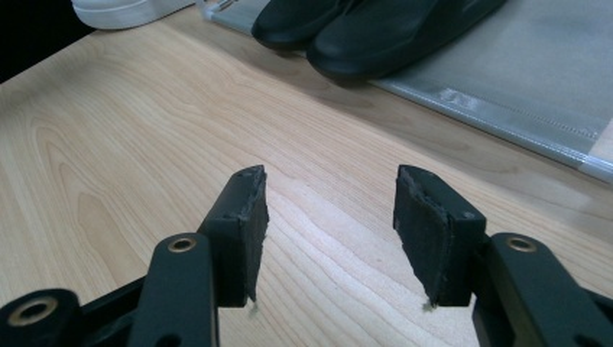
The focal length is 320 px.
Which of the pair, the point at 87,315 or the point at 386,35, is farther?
the point at 386,35

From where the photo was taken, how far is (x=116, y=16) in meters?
0.451

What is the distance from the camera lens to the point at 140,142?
0.993 ft

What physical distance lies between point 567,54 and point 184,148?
0.332 metres

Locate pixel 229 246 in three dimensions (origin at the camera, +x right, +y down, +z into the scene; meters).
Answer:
(-0.018, 0.017, 0.072)

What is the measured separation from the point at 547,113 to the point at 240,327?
251 mm

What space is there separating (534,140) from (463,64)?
0.096 m

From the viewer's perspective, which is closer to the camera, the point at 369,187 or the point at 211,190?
the point at 369,187

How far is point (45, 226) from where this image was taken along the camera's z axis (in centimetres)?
26.2

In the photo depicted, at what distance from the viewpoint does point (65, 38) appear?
496mm

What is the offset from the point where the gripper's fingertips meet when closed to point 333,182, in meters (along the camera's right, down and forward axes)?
(0.011, 0.001, 0.117)

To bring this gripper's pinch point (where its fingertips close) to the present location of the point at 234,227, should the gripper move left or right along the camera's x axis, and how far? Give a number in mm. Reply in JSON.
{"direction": "left", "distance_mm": 25}

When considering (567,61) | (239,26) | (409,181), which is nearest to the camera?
(409,181)

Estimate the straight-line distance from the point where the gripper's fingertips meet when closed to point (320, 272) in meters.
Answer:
0.096

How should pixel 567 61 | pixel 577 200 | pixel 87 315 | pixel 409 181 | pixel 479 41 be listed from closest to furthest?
pixel 87 315 → pixel 409 181 → pixel 577 200 → pixel 567 61 → pixel 479 41

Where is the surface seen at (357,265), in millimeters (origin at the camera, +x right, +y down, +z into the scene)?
(31, 56, 190)

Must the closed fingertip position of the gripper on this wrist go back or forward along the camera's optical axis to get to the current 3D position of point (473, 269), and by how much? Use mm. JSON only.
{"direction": "back", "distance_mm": 39}

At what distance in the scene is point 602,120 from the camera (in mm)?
209

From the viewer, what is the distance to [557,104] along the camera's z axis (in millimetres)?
225

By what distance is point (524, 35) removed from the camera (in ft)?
0.909

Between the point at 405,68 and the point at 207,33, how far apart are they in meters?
0.268

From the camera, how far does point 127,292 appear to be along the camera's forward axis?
0.066m

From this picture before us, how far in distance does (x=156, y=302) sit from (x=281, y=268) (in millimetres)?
150

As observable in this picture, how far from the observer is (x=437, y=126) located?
241mm

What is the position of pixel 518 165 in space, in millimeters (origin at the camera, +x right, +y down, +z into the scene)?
(141, -5, 208)

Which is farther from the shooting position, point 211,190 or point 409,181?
point 211,190

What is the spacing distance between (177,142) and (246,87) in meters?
0.088
